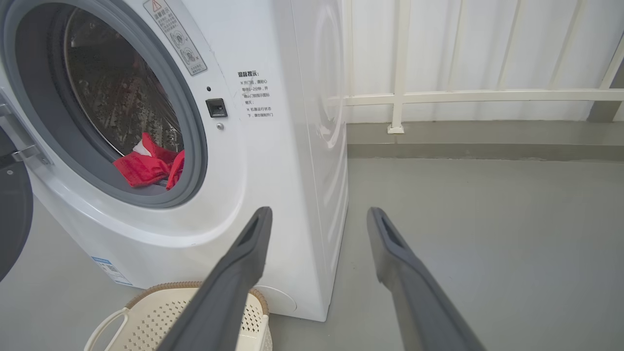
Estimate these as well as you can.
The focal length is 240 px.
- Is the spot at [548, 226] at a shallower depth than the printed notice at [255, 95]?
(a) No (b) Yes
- a
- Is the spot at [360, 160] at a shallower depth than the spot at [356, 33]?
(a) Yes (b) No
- b
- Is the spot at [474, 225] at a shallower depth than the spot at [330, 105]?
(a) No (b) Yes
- a
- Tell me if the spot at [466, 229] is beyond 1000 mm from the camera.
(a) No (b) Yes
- a
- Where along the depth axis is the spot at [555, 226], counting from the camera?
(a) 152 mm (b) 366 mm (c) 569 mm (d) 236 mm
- c
